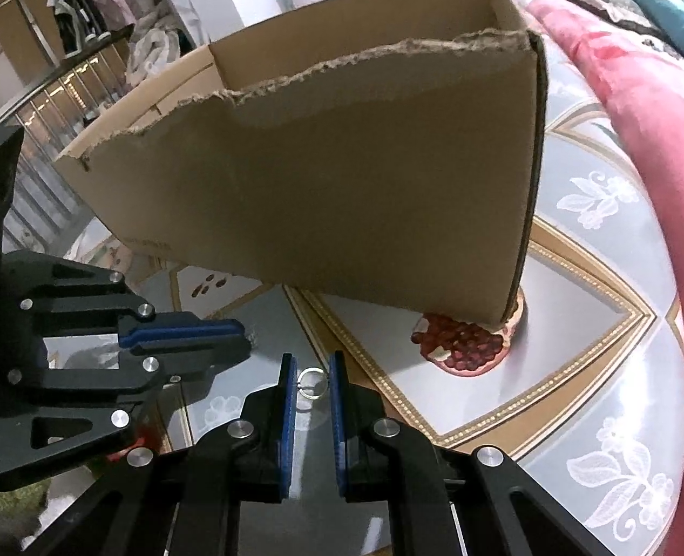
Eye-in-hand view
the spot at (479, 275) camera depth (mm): 118
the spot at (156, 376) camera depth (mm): 118
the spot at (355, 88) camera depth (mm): 73
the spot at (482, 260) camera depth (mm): 111
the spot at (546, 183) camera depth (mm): 171
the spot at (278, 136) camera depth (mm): 95
